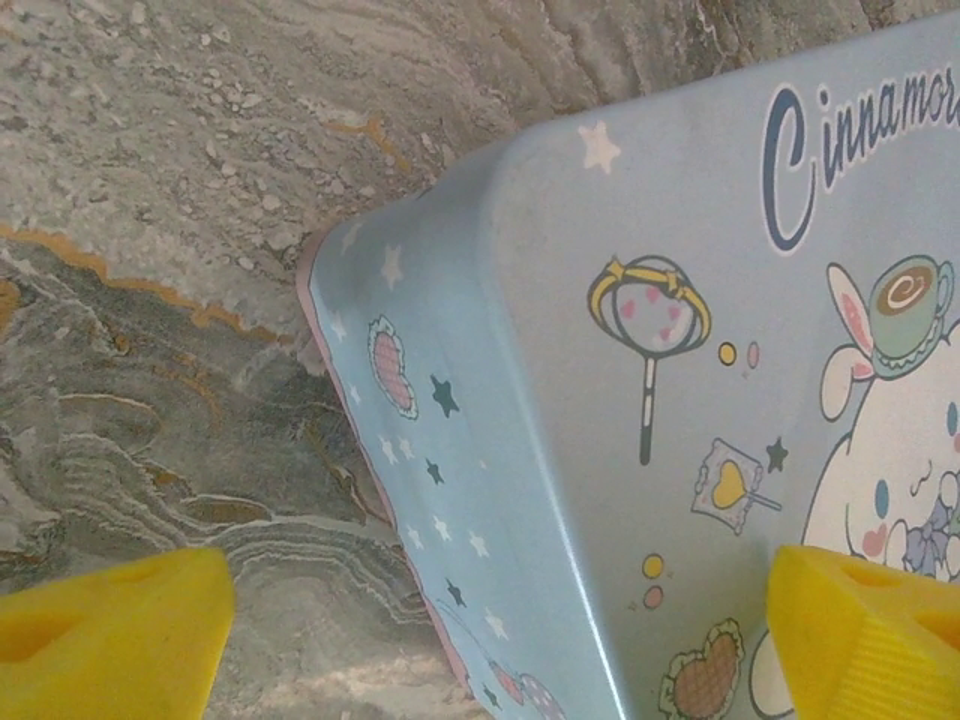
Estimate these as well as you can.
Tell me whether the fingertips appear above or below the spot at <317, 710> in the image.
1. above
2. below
1
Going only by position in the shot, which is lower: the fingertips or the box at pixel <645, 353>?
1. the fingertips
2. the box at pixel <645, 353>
1
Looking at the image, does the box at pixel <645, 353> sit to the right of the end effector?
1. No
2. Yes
2
